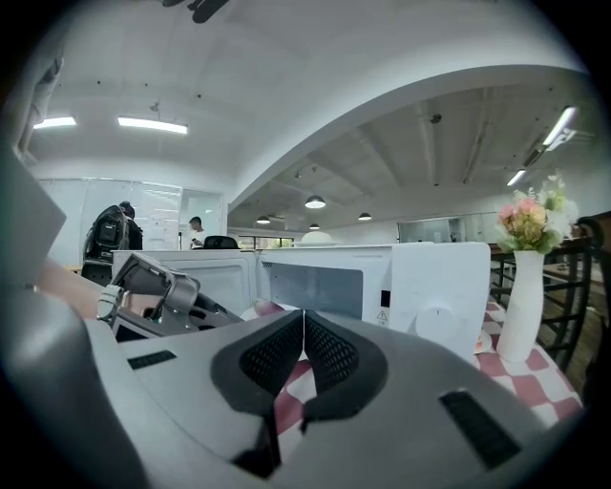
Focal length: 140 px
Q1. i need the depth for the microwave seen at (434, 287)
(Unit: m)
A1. I'd say 0.1 meters.

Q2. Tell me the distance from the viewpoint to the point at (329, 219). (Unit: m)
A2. Depth: 5.4 meters.

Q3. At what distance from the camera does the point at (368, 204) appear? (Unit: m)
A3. 5.0 meters from the camera.

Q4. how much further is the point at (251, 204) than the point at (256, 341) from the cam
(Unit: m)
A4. That's about 4.9 meters.

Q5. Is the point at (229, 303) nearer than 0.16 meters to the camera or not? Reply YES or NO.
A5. NO

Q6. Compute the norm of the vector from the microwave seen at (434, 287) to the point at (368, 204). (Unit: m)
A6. Just about 5.6 meters.

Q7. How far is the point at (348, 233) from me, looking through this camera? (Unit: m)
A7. About 5.2 meters.

